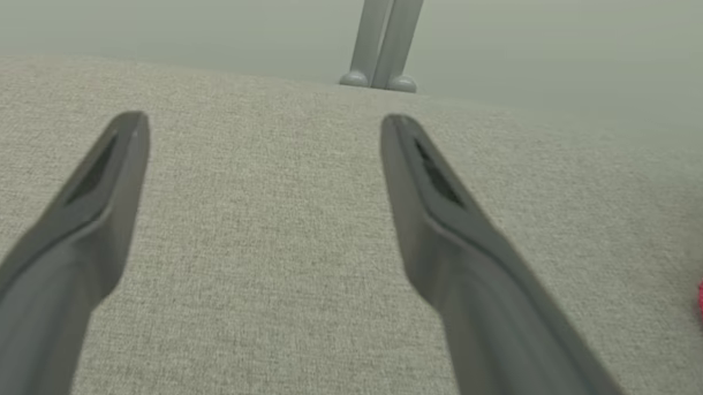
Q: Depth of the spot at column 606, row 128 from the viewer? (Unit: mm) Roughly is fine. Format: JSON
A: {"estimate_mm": 490}
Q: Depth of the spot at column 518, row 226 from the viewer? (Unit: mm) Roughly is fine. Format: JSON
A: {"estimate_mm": 339}
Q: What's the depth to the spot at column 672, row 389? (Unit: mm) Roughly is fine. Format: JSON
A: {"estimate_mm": 276}
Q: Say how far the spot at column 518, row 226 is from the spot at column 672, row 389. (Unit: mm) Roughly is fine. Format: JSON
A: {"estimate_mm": 100}
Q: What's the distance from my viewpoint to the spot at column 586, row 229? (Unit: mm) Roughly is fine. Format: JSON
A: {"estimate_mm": 353}
